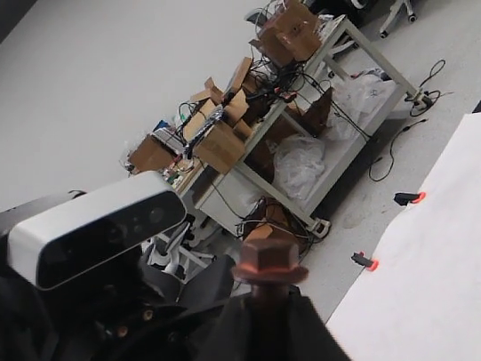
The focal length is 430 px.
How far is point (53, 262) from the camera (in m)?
0.156
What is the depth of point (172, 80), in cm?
339.3
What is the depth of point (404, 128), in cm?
211.7
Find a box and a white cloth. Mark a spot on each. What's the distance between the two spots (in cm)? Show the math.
Box: pixel (220, 148), depth ≈ 197.2 cm
White cloth: pixel (443, 326), depth ≈ 47.7 cm
Offset in the image plane ≈ 54.0 cm
Depth offset = 197.2 - 47.7 = 149.5 cm
Total distance = √(offset in the image plane² + depth offset²) = √(54.0² + 149.5²) = 159.0 cm
